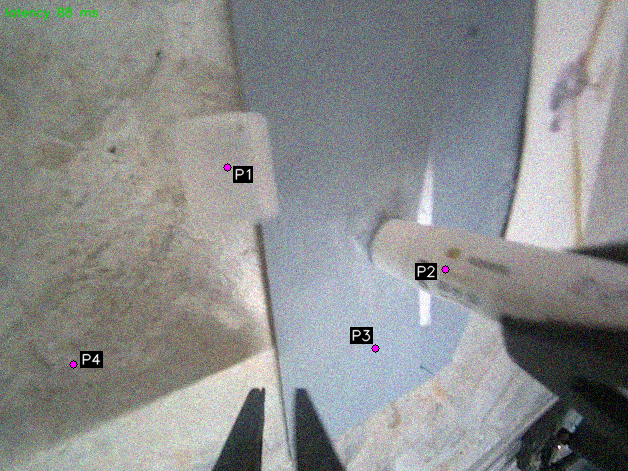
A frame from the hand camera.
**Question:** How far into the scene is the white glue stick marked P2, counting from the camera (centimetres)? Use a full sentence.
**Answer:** The estimated depth of the white glue stick marked P2 from the camera is 9.7 centimetres.

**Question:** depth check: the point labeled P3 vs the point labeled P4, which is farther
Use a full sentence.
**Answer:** Of the point labeled P3 and the point labeled P4, the one sitting further away is the point labeled P3.

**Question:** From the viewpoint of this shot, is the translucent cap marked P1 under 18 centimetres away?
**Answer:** Yes.

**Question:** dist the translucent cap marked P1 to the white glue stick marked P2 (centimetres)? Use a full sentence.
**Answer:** The straight-line distance between the translucent cap marked P1 and the white glue stick marked P2 is 8.1 centimetres.

